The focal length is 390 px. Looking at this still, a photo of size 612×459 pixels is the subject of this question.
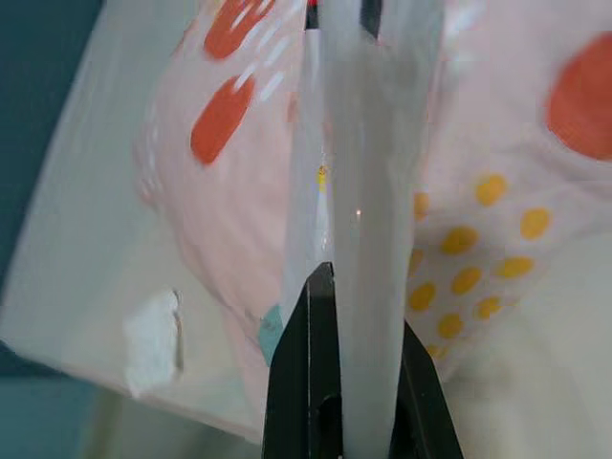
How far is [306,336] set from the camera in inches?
2.90

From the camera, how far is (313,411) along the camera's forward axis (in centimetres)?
6.2

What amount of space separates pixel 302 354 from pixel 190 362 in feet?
0.977

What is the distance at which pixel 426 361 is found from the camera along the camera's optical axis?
0.072m

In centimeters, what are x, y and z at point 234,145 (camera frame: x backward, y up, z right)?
(-21.9, 4.4, -4.1)

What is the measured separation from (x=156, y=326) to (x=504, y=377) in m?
0.299

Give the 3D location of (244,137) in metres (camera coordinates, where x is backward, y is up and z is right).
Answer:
(-0.214, 0.048, -0.034)

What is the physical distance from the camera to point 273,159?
0.626ft

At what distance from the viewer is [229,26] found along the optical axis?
0.254 metres

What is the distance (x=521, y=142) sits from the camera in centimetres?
16.5

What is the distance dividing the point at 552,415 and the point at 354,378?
19.6cm

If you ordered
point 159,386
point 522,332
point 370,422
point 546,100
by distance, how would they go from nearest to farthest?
point 370,422 → point 546,100 → point 522,332 → point 159,386

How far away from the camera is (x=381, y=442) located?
6.3cm

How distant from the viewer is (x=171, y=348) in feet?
1.154

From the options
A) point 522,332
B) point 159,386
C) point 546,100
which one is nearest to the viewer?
point 546,100

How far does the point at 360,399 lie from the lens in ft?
0.215

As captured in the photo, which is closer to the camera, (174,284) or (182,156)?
(182,156)

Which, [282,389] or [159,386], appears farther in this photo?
[159,386]

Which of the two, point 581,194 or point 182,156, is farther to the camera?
point 182,156

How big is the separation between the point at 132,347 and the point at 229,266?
23.6cm

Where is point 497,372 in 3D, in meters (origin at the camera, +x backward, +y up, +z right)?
(-0.217, -0.084, 0.108)

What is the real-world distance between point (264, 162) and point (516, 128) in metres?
0.116

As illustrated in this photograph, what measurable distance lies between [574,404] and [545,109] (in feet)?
0.497
